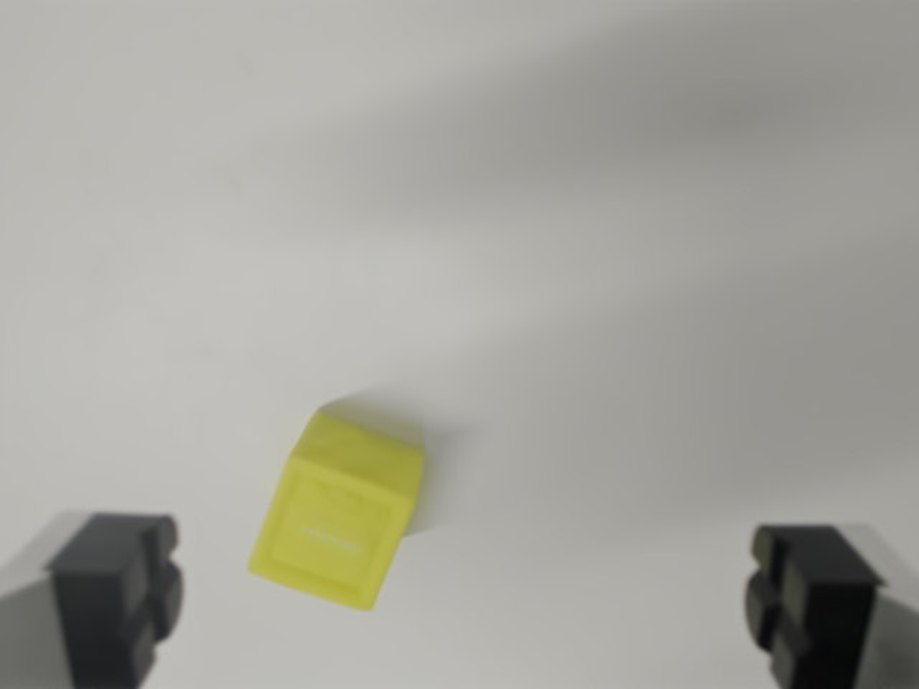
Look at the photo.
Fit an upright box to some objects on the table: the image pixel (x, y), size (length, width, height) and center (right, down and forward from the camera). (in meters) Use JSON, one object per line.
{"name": "yellow cube", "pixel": [345, 500], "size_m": [0.053, 0.053, 0.060], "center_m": [-0.050, 0.069, 0.318]}

